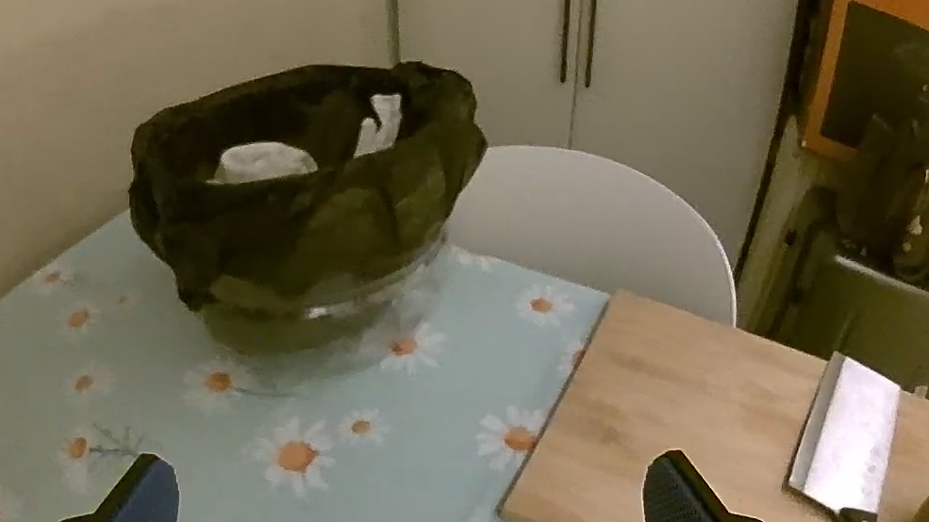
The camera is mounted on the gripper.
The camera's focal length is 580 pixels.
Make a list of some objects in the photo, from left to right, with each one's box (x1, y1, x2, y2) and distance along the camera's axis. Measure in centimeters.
1. trash bin with black bag: [129, 62, 486, 354]; 35.8 cm
2. white chair: [447, 145, 737, 325]; 56.7 cm

